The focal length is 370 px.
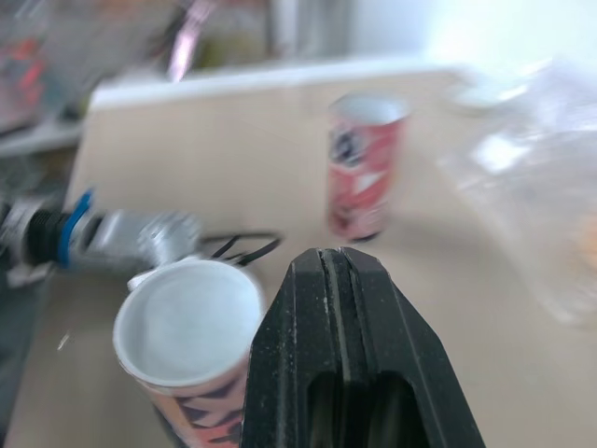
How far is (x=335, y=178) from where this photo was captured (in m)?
0.37

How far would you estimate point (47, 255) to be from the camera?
32.0 centimetres

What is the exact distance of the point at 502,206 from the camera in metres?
0.43

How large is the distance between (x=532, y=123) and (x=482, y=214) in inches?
4.71

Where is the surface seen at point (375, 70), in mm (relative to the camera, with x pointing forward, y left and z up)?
(806, -169, 340)

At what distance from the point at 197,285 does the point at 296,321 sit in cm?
13.5

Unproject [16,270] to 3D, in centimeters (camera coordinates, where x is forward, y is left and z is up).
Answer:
(32.9, 25.7, -4.2)

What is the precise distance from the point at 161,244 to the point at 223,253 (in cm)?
8.4

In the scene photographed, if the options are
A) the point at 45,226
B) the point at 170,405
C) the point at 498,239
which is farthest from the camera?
the point at 498,239

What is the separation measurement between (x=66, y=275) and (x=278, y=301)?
0.38m

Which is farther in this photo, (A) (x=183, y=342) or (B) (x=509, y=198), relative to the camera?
(B) (x=509, y=198)

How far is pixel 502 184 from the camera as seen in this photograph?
0.43 metres

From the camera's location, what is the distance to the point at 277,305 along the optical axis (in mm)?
71

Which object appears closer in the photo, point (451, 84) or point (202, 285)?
point (202, 285)

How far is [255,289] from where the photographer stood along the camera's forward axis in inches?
7.30

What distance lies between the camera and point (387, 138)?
0.32 m

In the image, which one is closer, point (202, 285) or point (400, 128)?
point (202, 285)

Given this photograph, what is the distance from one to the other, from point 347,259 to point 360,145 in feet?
0.86

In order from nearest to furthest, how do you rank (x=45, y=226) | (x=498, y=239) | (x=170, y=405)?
(x=170, y=405), (x=45, y=226), (x=498, y=239)

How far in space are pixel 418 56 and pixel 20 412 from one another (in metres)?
0.96

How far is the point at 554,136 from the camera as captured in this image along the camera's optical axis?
0.40 metres

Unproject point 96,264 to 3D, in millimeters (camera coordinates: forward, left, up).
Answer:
(326, 182, -37)

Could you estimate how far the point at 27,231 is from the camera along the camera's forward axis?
1.031 feet
